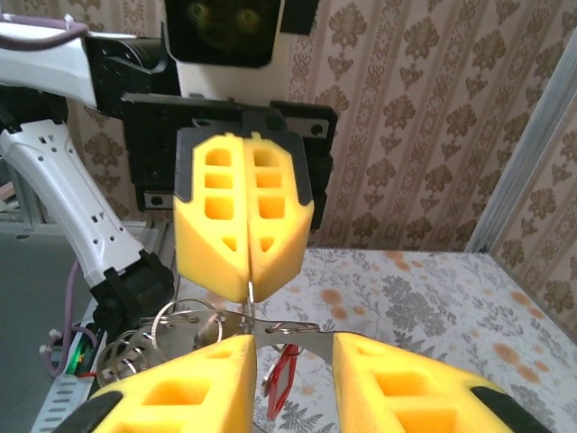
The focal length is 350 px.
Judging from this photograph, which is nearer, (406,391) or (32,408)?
(406,391)

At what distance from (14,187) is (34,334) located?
31.6cm

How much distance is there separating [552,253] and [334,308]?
0.493 metres

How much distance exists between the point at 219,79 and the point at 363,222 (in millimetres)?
709

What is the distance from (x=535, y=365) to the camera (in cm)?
57.4

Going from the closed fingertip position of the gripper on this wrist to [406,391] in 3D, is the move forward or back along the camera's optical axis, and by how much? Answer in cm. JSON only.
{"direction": "back", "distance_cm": 2.2}

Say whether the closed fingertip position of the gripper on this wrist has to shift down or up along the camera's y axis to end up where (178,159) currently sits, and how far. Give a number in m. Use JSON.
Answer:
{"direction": "up", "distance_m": 0.057}

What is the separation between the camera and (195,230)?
4.63 inches

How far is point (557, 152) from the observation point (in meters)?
0.728

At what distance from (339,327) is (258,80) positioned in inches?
19.55

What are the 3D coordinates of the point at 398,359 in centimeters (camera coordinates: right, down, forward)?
(2.3, 3.0, 7.4)

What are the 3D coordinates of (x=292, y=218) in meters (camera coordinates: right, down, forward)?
(0.001, 0.001, 0.126)

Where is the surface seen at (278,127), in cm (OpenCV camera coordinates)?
(-0.6, -3.9, 15.6)

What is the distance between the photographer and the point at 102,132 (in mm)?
642

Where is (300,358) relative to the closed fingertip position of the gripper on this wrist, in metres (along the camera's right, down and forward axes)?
(0.013, 0.176, 0.430)

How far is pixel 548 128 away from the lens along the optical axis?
73.6cm

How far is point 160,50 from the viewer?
0.801 ft

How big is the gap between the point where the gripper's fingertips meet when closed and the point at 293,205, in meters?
0.054

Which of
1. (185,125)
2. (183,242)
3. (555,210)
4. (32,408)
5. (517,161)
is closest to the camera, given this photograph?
(183,242)

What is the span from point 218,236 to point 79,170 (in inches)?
14.69

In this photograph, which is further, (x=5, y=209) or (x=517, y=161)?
(x=517, y=161)

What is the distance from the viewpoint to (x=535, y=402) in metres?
0.514

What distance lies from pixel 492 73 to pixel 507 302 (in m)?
0.457

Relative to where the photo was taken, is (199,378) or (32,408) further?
(32,408)

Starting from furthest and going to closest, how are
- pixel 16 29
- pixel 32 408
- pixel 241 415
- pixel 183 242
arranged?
pixel 32 408 > pixel 16 29 > pixel 183 242 > pixel 241 415

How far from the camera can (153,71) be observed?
0.235 m

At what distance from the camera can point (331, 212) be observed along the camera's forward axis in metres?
0.812
